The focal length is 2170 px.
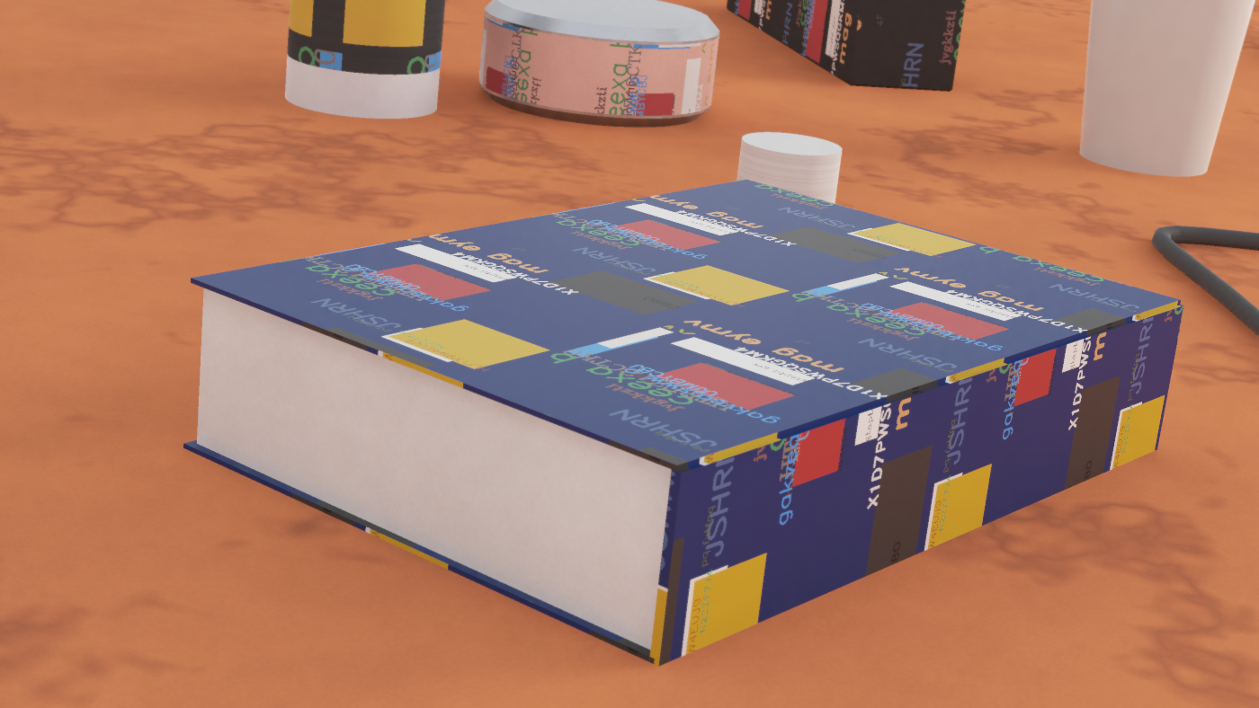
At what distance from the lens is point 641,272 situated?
446 mm

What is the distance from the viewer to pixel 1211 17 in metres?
0.753

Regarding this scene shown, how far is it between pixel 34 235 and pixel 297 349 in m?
0.181

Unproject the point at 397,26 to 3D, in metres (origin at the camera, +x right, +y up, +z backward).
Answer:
(-0.077, 0.109, -0.722)

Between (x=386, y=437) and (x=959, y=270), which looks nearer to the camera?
(x=386, y=437)

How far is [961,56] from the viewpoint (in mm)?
990

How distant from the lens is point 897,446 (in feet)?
1.280

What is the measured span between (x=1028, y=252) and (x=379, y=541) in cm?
31.0

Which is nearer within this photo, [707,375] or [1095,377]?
[707,375]

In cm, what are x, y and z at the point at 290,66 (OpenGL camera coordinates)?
(-11.5, 9.8, -73.8)

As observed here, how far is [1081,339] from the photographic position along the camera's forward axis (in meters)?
0.436

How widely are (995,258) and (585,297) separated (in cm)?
11.2

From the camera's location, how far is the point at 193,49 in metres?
0.814

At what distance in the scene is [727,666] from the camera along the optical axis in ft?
1.156

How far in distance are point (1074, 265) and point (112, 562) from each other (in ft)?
1.147

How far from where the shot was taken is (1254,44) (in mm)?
1128

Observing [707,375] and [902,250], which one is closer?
[707,375]
